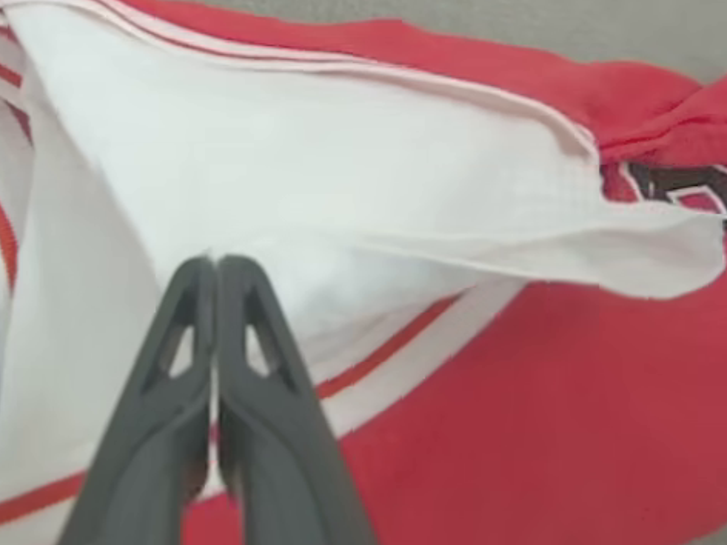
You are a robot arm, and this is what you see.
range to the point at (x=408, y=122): 0.191 m.
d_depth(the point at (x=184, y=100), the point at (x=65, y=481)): 0.035 m.
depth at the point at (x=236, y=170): 0.154 m.
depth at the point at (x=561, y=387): 0.197 m.
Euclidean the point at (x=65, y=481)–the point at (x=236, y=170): 0.070 m.
